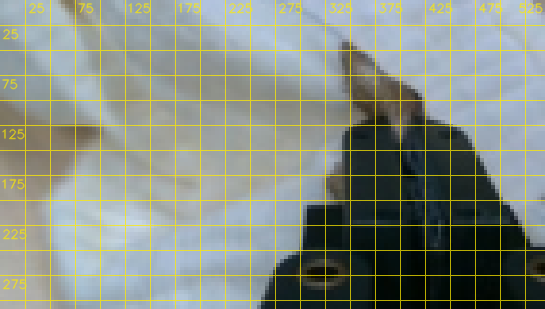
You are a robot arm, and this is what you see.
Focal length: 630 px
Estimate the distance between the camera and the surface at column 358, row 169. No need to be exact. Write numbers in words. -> Nine centimetres.
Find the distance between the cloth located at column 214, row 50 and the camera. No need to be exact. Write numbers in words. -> Fifteen centimetres.
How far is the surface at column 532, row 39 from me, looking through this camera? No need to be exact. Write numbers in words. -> Nineteen centimetres.
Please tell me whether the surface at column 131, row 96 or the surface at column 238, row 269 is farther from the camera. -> The surface at column 131, row 96.
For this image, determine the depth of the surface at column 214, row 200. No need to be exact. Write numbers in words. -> Seventeen centimetres.
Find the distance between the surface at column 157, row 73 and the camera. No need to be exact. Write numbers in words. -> Seventeen centimetres.
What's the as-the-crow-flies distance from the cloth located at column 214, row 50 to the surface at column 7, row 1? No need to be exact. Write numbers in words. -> Five centimetres.
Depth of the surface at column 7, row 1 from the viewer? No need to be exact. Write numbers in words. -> Fifteen centimetres.
